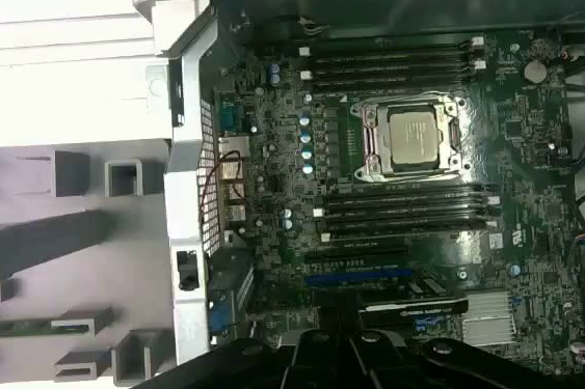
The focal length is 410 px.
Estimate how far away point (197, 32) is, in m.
0.223
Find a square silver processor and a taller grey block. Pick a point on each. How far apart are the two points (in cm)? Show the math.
Square silver processor: at (413, 131), depth ≈ 35.3 cm
Taller grey block: at (11, 248), depth ≈ 24.3 cm
Difference in the image plane ≈ 27.6 cm
Depth difference = 35.3 − 24.3 = 11.0 cm
Straight-line distance = √(difference in the image plane² + depth difference²) = √(27.6² + 11.0²) = 29.7 cm
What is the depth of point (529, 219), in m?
0.359
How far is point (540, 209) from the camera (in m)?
0.360
